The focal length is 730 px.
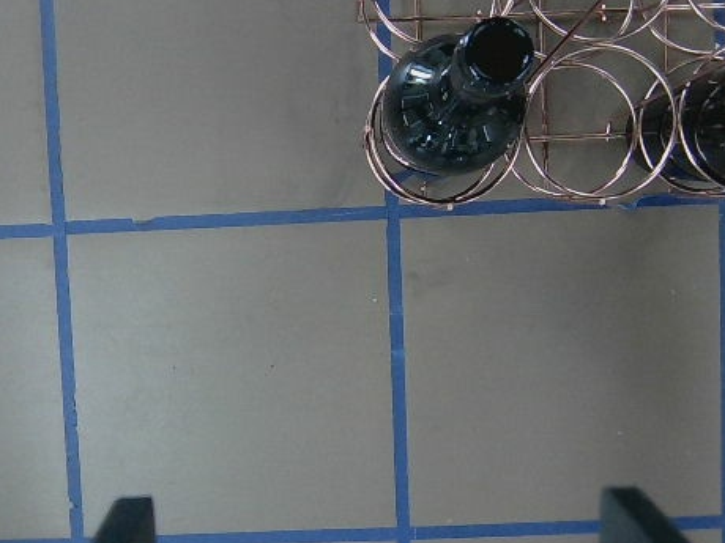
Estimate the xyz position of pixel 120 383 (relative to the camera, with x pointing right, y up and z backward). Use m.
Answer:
(-0.179, -0.083, -0.535)

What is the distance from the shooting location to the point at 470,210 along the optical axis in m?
0.527

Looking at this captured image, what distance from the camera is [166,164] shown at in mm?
519

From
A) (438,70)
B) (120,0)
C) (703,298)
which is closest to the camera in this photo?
(438,70)

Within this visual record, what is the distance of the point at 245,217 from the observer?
52.4cm

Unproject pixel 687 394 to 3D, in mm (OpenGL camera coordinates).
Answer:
(235, -89, -545)

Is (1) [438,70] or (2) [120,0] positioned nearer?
(1) [438,70]

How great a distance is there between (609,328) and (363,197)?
0.201m

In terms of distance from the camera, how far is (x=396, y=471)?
54.7cm

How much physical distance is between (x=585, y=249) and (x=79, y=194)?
1.209ft

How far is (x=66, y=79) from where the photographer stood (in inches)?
20.09

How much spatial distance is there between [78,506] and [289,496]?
15.9cm

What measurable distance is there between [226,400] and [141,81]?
242 millimetres

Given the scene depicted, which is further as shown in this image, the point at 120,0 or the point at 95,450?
the point at 95,450

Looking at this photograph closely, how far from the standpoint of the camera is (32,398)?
0.535 meters

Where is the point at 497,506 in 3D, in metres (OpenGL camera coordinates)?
(0.099, -0.173, -0.551)

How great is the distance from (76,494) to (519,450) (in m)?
0.331

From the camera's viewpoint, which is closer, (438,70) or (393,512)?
(438,70)

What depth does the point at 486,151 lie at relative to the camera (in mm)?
357

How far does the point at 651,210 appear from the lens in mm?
530

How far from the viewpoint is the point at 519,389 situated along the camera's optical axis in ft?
1.779

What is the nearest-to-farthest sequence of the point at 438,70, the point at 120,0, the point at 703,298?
the point at 438,70
the point at 120,0
the point at 703,298

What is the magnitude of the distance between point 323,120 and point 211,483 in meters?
0.281
